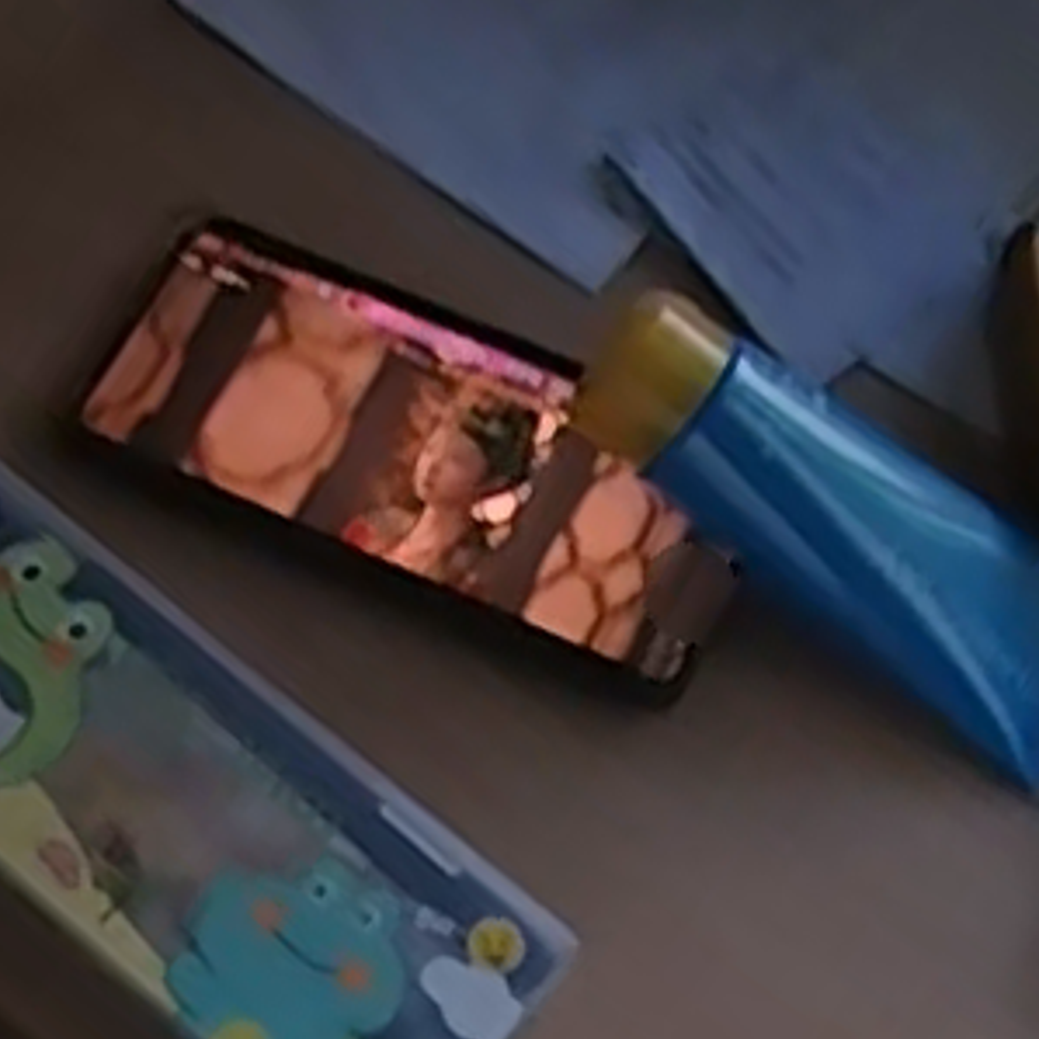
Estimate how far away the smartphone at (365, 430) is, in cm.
49.8
